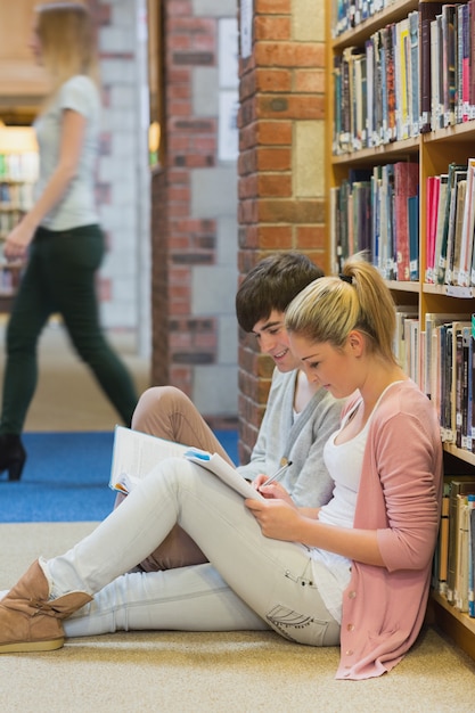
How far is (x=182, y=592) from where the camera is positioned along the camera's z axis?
2594 millimetres

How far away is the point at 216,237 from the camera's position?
557 centimetres

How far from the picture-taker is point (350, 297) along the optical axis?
7.69 ft

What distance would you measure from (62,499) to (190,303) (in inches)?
66.5

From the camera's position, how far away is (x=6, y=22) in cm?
1027

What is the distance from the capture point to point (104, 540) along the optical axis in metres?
2.43

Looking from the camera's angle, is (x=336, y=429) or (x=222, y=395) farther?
(x=222, y=395)

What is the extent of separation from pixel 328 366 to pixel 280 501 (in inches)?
11.8

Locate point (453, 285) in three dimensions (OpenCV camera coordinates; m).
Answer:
(0.44, -0.14, 2.49)

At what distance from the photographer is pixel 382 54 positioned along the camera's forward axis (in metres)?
3.00

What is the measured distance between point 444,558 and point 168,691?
651mm

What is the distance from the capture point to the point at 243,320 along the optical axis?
273cm

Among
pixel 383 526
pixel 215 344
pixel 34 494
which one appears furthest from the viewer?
pixel 215 344

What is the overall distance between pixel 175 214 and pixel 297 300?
324 cm

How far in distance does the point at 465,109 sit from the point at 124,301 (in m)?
9.51

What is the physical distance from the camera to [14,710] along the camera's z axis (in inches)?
88.2

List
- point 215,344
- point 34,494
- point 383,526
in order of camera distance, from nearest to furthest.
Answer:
point 383,526 < point 34,494 < point 215,344

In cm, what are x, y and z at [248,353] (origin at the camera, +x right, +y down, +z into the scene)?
(4, -1, 395)

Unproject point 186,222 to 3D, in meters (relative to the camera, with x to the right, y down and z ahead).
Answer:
(-0.23, -0.61, 5.57)

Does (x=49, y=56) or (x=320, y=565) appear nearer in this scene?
(x=320, y=565)

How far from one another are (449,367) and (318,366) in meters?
0.33

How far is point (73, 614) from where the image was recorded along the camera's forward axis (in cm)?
260

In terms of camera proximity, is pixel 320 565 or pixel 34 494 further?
pixel 34 494
